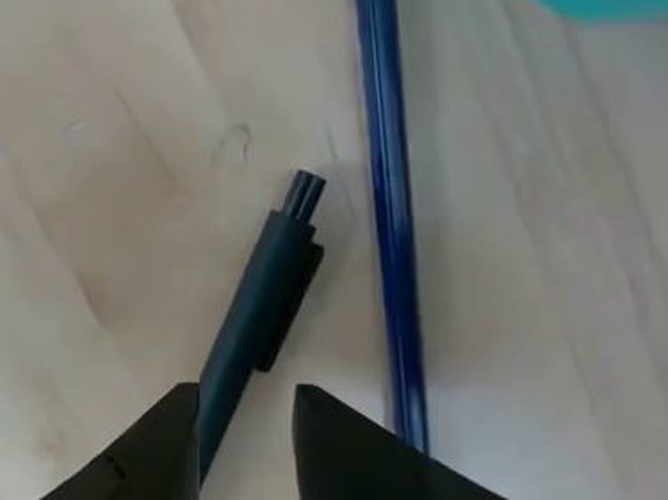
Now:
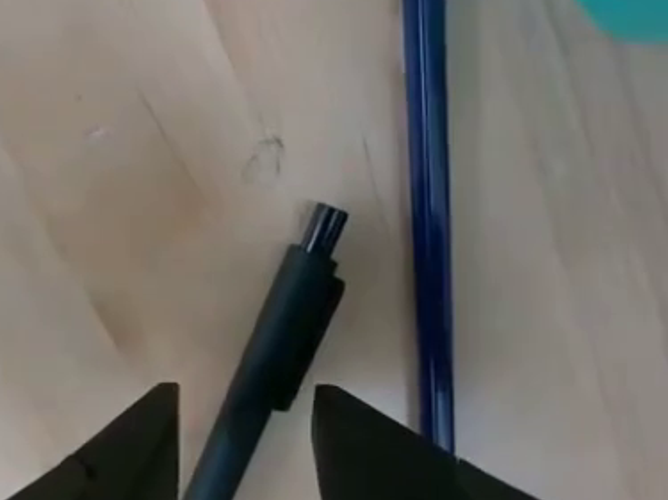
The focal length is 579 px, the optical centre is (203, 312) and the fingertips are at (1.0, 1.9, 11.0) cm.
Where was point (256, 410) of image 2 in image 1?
[238, 370]
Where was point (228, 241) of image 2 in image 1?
[202, 223]
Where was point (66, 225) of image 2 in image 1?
[53, 211]
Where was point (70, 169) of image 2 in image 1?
[55, 161]
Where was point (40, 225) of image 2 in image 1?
[29, 213]
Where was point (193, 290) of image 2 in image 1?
[172, 270]
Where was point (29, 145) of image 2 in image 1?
[17, 140]
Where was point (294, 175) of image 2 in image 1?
[261, 160]
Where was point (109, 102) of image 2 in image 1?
[88, 98]
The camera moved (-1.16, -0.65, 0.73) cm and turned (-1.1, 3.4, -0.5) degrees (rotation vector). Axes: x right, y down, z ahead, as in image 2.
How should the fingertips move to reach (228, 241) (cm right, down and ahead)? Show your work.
Same point in image 1: (202, 223)
Lens distortion: small
Corrected for the turn = (202, 223) rotated by (1.1, -3.4, 0.5) degrees = (168, 211)
Shift in x = 168 - 228 = -60 px
Pixels from centre = 168 - 203 = -35 px
Depth = (focal length * move right - pixels from centre * move ahead) / shift = (579 * (-1.16) - (-35) * 0.73) / (-60) = (-671.64 - (-25.55)) / (-60) = -646.09 / (-60) = 10.8 cm
Right of the camera = (x - centre x) * depth / focal length = (228 - 203) * 10.8 / 579 = 0.5 cm
Down from the camera = (y - centre y) * depth / focal length = (241 - 312) * 10.8 / 579 = -1.3 cm
Offset = (right, down, depth) - fingertips = (0.5, -1.3, 10.8) - (1.0, 1.9, 11.0) = (-0.5, -3.2, -0.2) cm
Between the fingers? no
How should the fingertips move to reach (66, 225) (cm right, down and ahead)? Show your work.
Same point in image 1: (53, 211)
Lens distortion: small
Corrected for the turn = (53, 211) rotated by (1.1, -3.4, 0.5) degrees = (16, 196)
Shift in x = 16 - 66 = -50 px
Pixels from centre = 16 - 203 = -187 px
Depth = (focal length * move right - pixels from centre * move ahead) / shift = (579 * (-1.16) - (-187) * 0.73) / (-50) = (-671.64 - (-136.51)) / (-50) = -535.13 / (-50) = 10.7 cm
Right of the camera = (x - centre x) * depth / focal length = (66 - 203) * 10.7 / 579 = -2.5 cm
Down from the camera = (y - centre y) * depth / focal length = (225 - 312) * 10.7 / 579 = -1.6 cm
Offset = (right, down, depth) - fingertips = (-2.5, -1.6, 10.7) - (1.0, 1.9, 11.0) = (-3.5, -3.5, -0.3) cm
Between the fingers? no
